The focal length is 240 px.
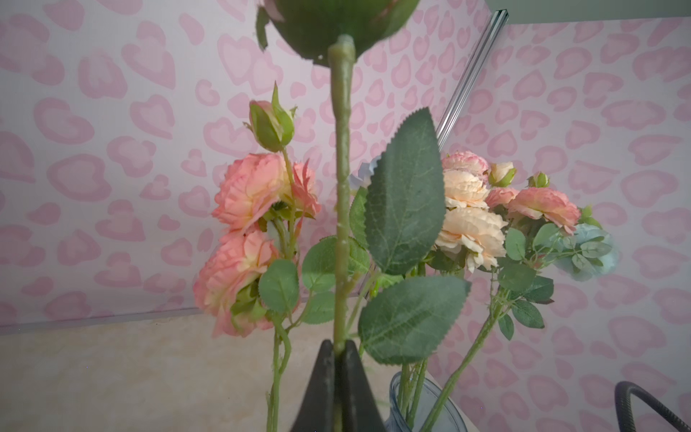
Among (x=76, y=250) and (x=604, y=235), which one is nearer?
(x=604, y=235)

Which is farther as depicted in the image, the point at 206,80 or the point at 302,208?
the point at 206,80

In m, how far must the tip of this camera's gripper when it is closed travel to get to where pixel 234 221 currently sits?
0.098

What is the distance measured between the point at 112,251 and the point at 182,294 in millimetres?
161

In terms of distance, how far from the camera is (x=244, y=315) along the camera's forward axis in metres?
0.162

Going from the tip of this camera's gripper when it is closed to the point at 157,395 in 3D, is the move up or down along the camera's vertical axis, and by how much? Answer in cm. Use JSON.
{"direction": "down", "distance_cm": 21.5}

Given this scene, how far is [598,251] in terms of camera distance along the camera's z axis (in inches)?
14.07

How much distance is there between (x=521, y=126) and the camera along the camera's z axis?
65.8cm

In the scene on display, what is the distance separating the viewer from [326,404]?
0.064 meters

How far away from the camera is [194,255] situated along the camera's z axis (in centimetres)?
52.4

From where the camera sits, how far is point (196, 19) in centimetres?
37.8

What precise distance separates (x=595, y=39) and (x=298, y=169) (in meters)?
0.837

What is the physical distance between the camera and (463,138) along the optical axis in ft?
2.502

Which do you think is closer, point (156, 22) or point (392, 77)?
point (156, 22)

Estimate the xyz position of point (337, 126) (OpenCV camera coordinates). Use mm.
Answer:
(0, -24, 70)

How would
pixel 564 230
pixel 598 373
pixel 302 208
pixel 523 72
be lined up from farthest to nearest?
pixel 523 72 > pixel 598 373 > pixel 564 230 > pixel 302 208

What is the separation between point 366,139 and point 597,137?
0.526 metres

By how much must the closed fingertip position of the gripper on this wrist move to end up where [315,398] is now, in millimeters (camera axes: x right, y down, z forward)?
(-5, -4, -28)

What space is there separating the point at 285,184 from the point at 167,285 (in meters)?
0.508

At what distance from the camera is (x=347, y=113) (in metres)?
0.069

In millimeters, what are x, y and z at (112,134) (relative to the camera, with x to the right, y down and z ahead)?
(-346, -118, 375)

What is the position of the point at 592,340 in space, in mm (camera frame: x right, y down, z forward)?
(551, 249, 518)

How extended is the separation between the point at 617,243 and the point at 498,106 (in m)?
0.418

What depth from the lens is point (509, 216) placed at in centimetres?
35.1

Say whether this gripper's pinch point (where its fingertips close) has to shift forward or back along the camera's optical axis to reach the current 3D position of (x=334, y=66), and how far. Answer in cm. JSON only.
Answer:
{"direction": "back", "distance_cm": 2.8}

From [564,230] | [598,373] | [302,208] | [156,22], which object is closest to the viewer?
[302,208]

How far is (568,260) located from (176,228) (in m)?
0.687
